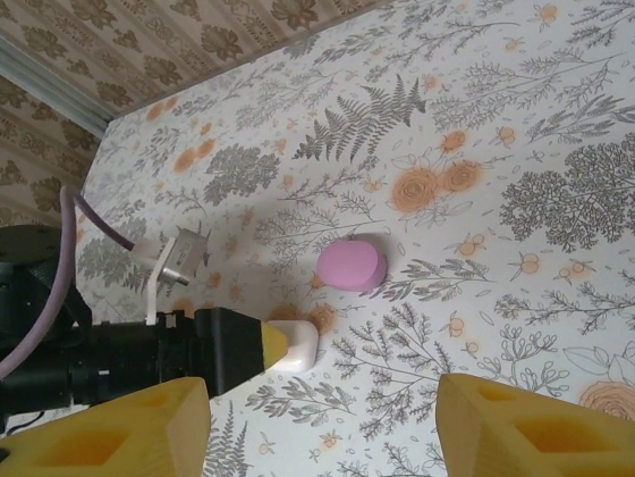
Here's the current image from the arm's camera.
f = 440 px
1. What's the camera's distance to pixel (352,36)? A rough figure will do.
Approx. 54 centimeters
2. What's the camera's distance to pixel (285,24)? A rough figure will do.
Approx. 63 centimeters
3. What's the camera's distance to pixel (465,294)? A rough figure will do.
Approx. 33 centimeters
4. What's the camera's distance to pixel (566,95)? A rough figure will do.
Approx. 35 centimeters
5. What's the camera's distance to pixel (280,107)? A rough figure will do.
Approx. 56 centimeters
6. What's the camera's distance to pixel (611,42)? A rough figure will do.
Approx. 35 centimeters
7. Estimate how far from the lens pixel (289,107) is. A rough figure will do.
Approx. 55 centimeters
